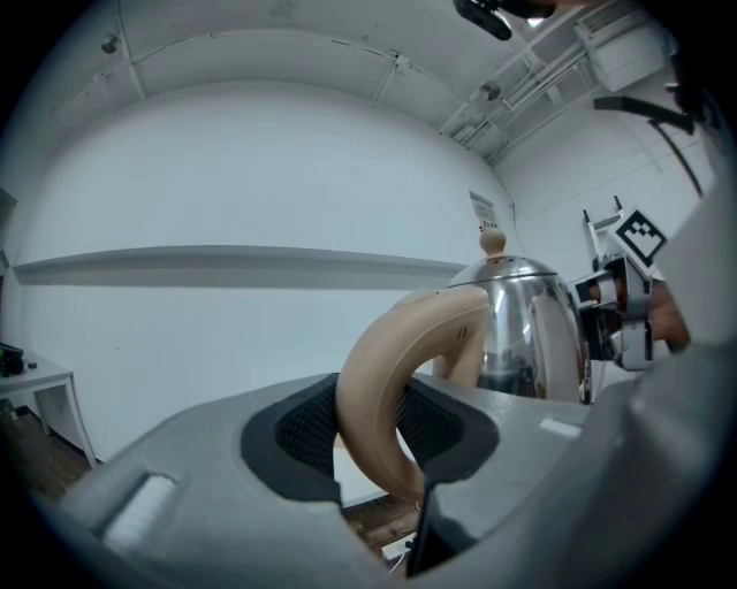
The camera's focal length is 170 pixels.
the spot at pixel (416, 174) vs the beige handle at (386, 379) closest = beige handle at (386, 379)
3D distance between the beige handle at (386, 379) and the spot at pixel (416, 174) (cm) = 133.9
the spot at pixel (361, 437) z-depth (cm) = 8.5
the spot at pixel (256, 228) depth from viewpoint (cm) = 61.5
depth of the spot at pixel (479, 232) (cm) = 123.9
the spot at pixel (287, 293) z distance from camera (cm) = 78.4
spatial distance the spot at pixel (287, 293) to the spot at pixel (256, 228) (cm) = 32.6
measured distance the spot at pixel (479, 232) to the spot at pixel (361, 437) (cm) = 157.7
